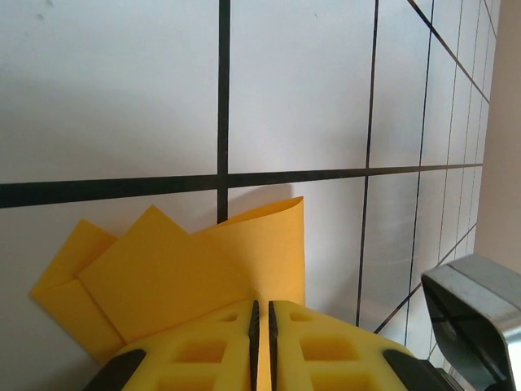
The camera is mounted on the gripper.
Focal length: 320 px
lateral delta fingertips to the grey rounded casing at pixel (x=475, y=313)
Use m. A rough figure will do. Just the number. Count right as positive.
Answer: 0.07
